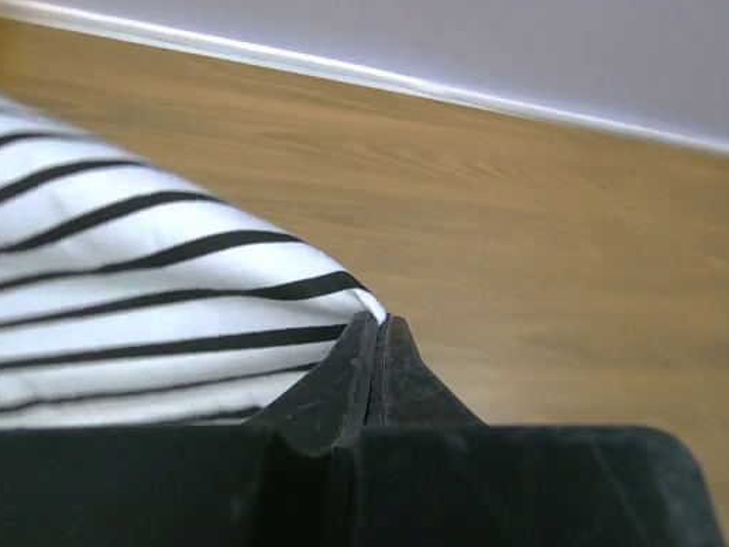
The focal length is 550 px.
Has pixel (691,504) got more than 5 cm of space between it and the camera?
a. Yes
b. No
b. No
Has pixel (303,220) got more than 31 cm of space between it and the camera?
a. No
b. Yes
b. Yes
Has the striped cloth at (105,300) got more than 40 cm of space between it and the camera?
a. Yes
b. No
b. No
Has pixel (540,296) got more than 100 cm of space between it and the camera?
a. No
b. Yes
a. No
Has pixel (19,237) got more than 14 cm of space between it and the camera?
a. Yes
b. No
a. Yes
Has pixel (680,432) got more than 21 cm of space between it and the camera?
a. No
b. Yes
b. Yes
